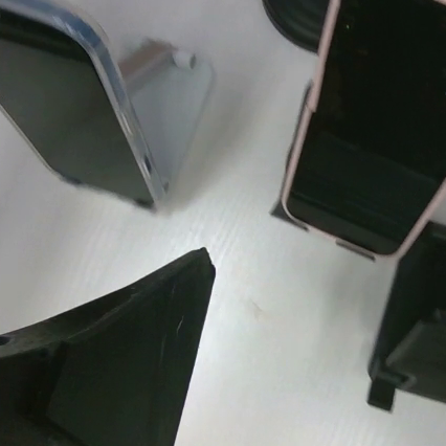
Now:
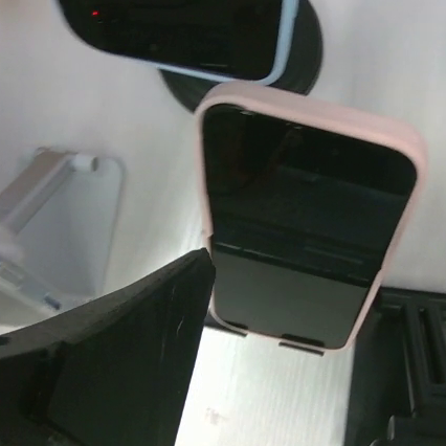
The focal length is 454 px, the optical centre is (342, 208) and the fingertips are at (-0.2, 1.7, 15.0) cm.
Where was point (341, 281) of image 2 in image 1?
[414, 171]
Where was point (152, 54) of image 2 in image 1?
out of view
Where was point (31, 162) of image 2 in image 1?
[138, 49]
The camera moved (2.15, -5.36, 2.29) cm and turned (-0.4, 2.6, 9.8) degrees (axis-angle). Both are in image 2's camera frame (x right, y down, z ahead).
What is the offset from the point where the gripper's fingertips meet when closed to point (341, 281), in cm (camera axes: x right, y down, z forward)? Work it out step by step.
Same point in image 1: (414, 171)
Lens distortion: small
With the camera's turn undone = (414, 171) rotated by (0.4, -2.6, -9.8) degrees = (386, 158)
Shift in y = 158 - 281 = -123 px
Pixels from centre = 158 - 208 = -50 px
Depth = (focal length * move down - pixels from centre * move ahead) / shift = (454 * (-5.36) - (-50) * 2.29) / (-123) = (-2433.44 - (-114.5)) / (-123) = -2318.94 / (-123) = 18.9 cm
Right of the camera = (x - centre x) * depth / focal length = (341 - 342) * 18.9 / 454 = 0.0 cm
Down from the camera = (y - centre y) * depth / focal length = (281 - 208) * 18.9 / 454 = 3.0 cm
Offset = (right, down, depth) - fingertips = (0.0, 3.0, 18.9) - (-0.2, 1.7, 15.0) = (0.2, 1.3, 3.9) cm
Would closing now pinch that exact spot? no
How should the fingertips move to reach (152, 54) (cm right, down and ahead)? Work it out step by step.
Same point in image 1: out of view, so can't triangulate
Estimated depth: about 15.5 cm
Right of the camera = (x - centre x) * depth / focal length = (152 - 342) * 15.5 / 454 = -6.5 cm
Down from the camera = (y - centre y) * depth / focal length = (54 - 208) * 15.5 / 454 = -5.3 cm
Offset = (right, down, depth) - fingertips = (-6.5, -5.3, 15.5) - (-0.2, 1.7, 15.0) = (-6.3, -7.0, 0.5) cm
Would closing now pinch that exact spot? no
